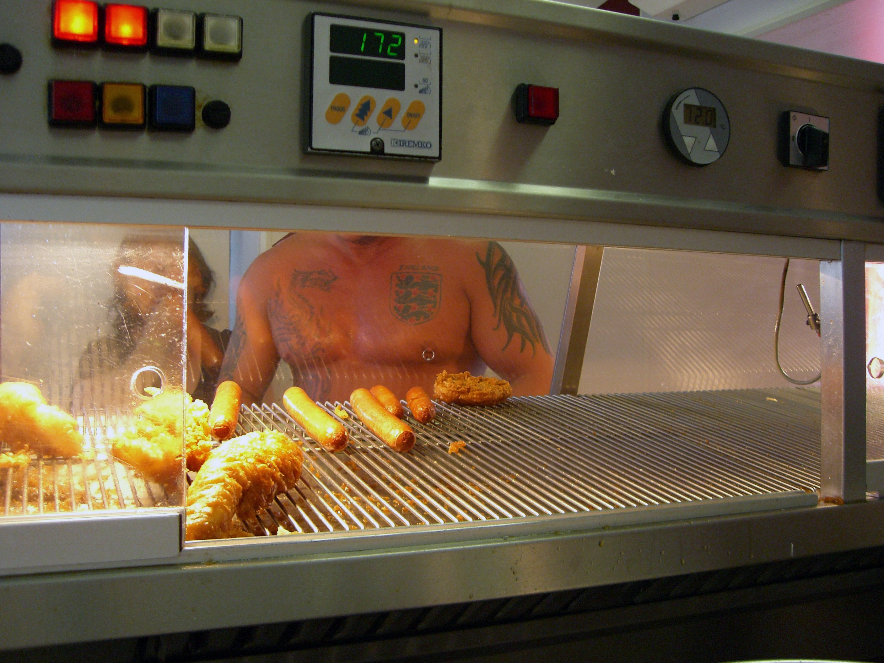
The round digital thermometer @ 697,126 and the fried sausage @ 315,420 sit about 550 mm from each other.
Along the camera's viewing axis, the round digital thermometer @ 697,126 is 887 mm out.
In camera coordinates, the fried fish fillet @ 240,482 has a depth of 870 mm.
